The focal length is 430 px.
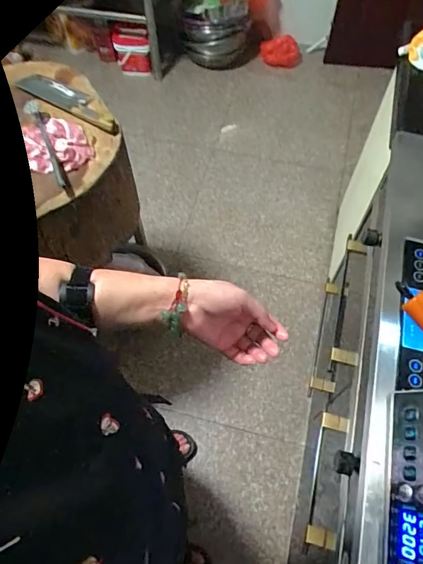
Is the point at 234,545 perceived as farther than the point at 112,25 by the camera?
No

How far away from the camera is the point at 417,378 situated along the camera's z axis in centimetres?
67.8

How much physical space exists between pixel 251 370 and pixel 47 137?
98.0 centimetres

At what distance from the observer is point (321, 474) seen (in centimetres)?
129.5

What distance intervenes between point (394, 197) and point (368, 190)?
1.879ft

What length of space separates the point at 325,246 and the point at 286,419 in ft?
2.36

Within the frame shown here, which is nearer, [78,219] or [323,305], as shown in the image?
[78,219]

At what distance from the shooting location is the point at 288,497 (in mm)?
1288

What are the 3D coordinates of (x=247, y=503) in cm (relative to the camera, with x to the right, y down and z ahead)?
(10.8, 66.8, 128.9)

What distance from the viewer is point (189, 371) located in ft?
4.91

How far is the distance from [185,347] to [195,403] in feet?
0.66

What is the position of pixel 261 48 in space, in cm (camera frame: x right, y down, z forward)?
(28.0, -130.9, 239.8)

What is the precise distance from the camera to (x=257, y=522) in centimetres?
126.0

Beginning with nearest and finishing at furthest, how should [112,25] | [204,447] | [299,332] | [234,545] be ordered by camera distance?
[234,545] → [204,447] → [299,332] → [112,25]

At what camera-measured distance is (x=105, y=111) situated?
0.95 meters

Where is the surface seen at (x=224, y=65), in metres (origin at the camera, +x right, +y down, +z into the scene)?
(0.071, -1.156, 2.281)

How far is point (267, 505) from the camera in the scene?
1282 millimetres

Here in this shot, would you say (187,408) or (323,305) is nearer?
(187,408)

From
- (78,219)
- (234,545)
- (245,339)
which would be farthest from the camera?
(234,545)

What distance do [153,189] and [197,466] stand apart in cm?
120.9

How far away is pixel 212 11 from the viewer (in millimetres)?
2221

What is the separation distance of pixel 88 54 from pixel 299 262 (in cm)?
177.4

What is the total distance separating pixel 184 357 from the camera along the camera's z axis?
1529 mm
